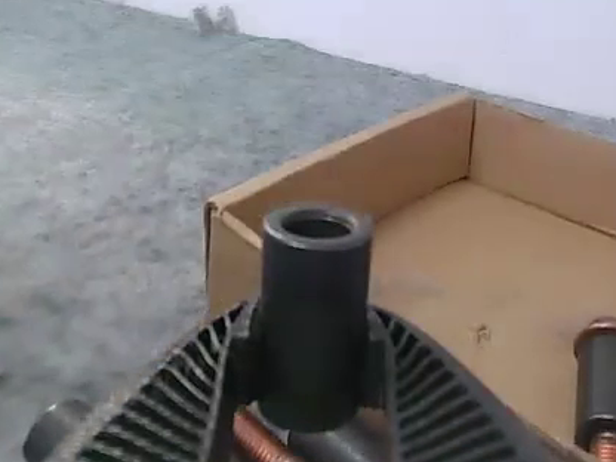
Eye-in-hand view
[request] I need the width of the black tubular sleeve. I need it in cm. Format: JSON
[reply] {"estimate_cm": 1.8}
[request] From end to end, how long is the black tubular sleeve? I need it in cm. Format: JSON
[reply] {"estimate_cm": 3.8}
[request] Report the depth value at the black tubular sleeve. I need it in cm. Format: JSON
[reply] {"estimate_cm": 10.5}
